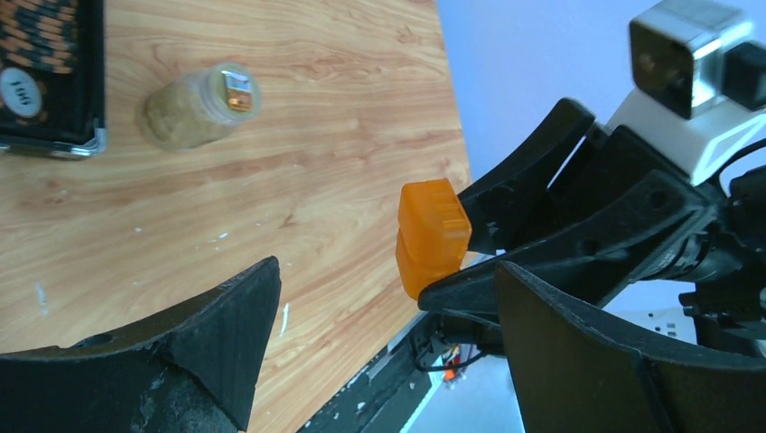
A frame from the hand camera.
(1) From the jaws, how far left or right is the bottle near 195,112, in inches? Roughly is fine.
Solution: 5 left
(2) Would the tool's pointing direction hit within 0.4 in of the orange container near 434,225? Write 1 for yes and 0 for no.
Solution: 0
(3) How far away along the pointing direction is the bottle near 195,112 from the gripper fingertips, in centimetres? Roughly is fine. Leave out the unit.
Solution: 14
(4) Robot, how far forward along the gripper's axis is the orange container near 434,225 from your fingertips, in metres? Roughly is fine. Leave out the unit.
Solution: 0.03
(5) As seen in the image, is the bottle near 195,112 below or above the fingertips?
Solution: above
